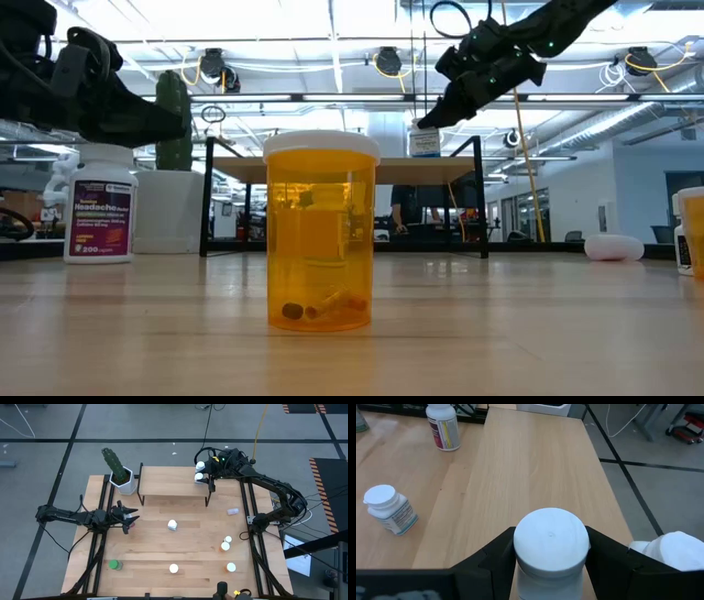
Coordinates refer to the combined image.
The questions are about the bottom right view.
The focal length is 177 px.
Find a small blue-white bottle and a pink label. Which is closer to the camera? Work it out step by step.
Small blue-white bottle: at (388, 510), depth ≈ 26.8 cm
Pink label: at (437, 438), depth ≈ 44.3 cm
Comparison: 26.8 < 44.3
Closer: small blue-white bottle
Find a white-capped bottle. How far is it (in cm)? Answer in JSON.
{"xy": [550, 546], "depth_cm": 8.4}
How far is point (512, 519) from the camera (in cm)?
19.4
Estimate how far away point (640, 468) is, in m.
2.081
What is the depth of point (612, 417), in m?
2.934
